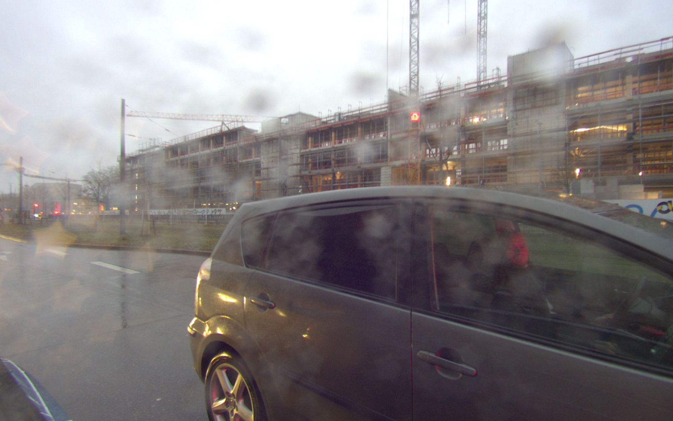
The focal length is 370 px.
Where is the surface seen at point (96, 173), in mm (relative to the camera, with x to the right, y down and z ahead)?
(-19381, -2903, 29233)

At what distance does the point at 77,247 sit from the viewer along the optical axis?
1515 centimetres

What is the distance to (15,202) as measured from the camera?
56.0m

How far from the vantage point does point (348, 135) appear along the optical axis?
65.2 metres

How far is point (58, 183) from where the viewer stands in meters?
36.0

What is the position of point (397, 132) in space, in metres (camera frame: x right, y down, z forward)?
(8.69, -10.84, 52.63)

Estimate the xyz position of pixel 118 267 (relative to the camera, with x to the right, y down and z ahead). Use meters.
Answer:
(-5.89, 1.50, 9.82)

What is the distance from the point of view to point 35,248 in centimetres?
1524

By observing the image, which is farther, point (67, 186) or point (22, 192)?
point (22, 192)

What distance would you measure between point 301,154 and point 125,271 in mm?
56315

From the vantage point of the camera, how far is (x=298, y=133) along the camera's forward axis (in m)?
65.0

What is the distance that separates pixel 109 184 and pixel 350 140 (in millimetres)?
36055

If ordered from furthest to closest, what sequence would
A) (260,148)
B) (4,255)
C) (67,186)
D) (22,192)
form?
(260,148) > (22,192) > (67,186) > (4,255)

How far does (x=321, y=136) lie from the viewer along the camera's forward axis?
65435 mm

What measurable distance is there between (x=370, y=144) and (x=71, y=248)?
147 ft

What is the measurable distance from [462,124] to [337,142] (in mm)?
50533

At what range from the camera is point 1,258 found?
466 inches

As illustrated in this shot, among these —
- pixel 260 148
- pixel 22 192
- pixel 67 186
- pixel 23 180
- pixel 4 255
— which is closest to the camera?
pixel 4 255

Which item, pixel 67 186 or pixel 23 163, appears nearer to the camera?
pixel 67 186

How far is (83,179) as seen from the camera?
95.7ft

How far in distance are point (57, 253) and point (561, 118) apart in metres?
44.3

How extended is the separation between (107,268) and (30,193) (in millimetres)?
53881
